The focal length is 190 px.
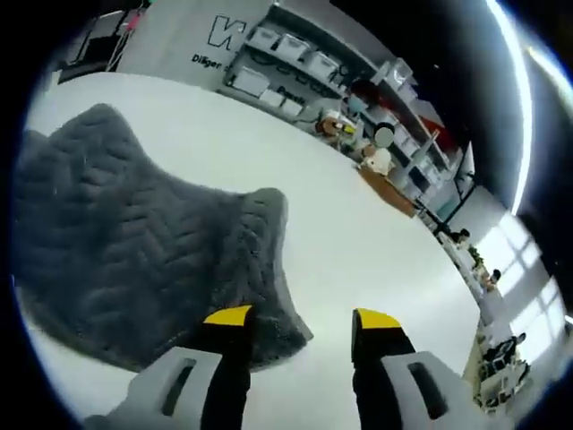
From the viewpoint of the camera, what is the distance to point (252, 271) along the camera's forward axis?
13.0cm

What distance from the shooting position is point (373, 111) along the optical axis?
2.201 m

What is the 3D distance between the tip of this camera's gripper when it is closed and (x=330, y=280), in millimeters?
79

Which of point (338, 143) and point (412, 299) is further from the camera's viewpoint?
point (338, 143)

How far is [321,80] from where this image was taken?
61.88 inches

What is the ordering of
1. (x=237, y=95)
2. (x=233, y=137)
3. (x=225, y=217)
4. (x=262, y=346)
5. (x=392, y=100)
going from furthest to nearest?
1. (x=392, y=100)
2. (x=237, y=95)
3. (x=233, y=137)
4. (x=225, y=217)
5. (x=262, y=346)

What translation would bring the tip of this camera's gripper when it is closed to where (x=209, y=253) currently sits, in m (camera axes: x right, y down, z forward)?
(-0.078, -0.031, 0.007)

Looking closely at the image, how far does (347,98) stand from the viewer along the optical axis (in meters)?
1.114

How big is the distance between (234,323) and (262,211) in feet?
0.326

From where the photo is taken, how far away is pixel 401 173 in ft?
9.357

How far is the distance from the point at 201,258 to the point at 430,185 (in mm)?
4834

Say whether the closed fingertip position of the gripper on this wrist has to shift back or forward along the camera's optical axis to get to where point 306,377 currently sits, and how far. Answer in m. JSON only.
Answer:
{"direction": "back", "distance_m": 0.023}

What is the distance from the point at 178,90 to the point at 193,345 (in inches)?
32.92

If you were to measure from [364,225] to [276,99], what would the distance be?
2033 millimetres

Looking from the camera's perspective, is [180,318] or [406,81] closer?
[180,318]

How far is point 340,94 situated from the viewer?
1740 mm

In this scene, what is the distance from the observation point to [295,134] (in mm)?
777

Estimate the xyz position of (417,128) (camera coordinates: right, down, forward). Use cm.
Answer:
(203.9, -158.9, 241.7)

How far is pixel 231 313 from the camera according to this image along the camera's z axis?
0.095 metres

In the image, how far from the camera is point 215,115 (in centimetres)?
42.9

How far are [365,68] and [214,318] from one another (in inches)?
108.57

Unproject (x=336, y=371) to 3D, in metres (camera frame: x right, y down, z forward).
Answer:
(0.033, 0.123, 0.119)

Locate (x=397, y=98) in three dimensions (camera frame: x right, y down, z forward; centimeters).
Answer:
(139.2, -172.8, 192.6)

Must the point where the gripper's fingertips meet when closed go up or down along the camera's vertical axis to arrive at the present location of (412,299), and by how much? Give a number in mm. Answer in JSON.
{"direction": "down", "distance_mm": 82}

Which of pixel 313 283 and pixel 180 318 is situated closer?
pixel 180 318

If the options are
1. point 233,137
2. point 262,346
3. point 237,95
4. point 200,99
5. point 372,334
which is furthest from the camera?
point 237,95

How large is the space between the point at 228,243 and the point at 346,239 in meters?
0.202
